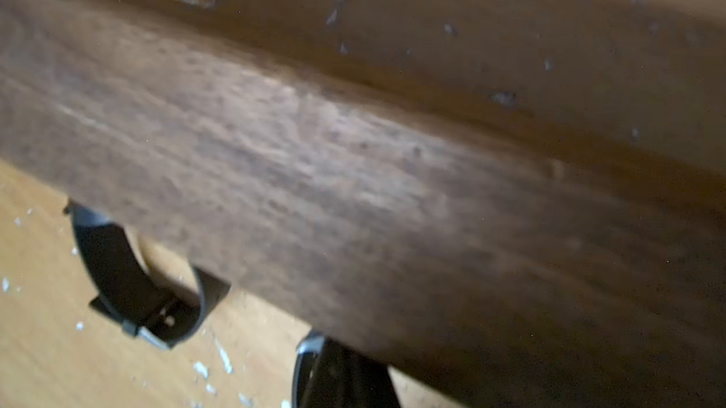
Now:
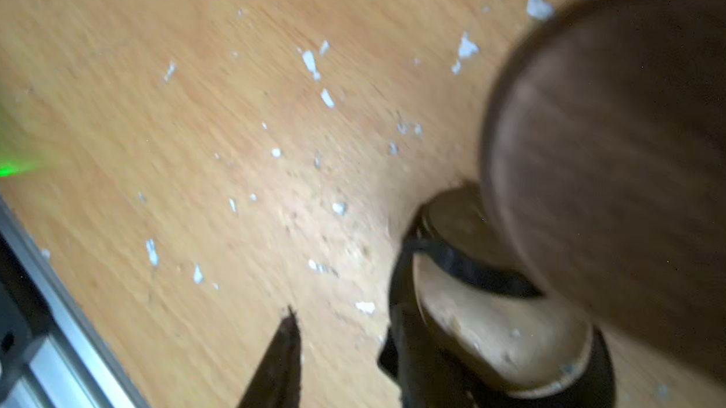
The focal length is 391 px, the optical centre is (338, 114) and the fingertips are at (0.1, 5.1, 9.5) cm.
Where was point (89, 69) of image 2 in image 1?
out of view
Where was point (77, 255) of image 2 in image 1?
out of view
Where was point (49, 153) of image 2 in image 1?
out of view
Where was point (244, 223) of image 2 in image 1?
[27, 234]
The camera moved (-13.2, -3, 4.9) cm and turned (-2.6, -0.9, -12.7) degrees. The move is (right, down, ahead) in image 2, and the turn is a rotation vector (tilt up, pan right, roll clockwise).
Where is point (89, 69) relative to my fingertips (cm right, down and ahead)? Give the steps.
In image 1: out of view, so can't triangulate
Depth ≈ 19.0 cm
Right of the camera = (x - centre x) × depth / focal length = (89 - 338) × 19.0 / 391 = -12.1 cm
Down from the camera = (y - centre y) × depth / focal length = (69 - 114) × 19.0 / 391 = -2.2 cm
Offset = (right, down, depth) - fingertips = (-12.1, -2.2, 19.0) - (0.1, 5.1, 9.5) = (-12.2, -7.3, 9.5) cm
If I closed now, would that point be between the fingertips? no
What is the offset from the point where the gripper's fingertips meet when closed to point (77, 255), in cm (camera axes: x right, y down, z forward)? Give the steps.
In image 1: out of view, so can't triangulate
Depth ≈ 19.2 cm
Right of the camera ≈ -12.9 cm
Down from the camera ≈ 6.5 cm
Offset = (right, down, depth) - fingertips = (-12.9, 6.5, 19.2) - (0.1, 5.1, 9.5) = (-13.0, 1.4, 9.7) cm
If I closed now, would that point be between the fingertips? no
